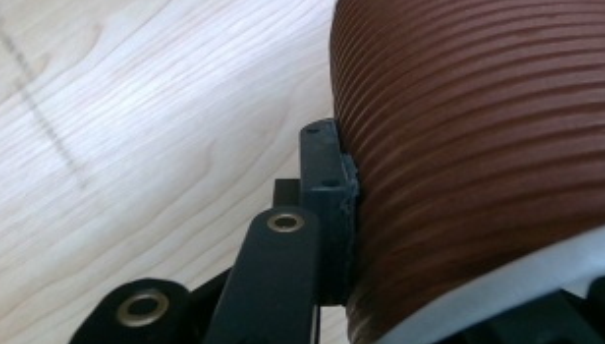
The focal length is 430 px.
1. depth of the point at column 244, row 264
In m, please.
Depth: 0.068 m.
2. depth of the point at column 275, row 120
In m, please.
Depth: 0.243 m.
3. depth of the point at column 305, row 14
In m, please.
Depth: 0.254 m.
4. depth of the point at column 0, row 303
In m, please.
Depth: 0.223 m.
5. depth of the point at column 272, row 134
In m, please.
Depth: 0.242 m.
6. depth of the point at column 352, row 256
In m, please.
Depth: 0.088 m.
